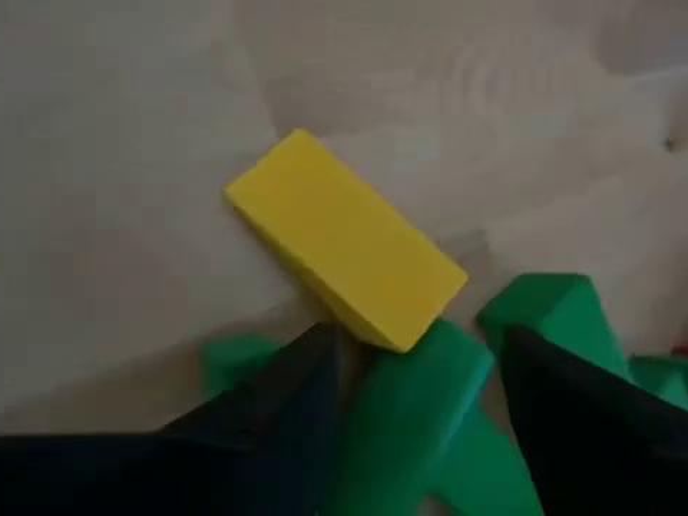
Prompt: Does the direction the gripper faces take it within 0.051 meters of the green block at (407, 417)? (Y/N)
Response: Y

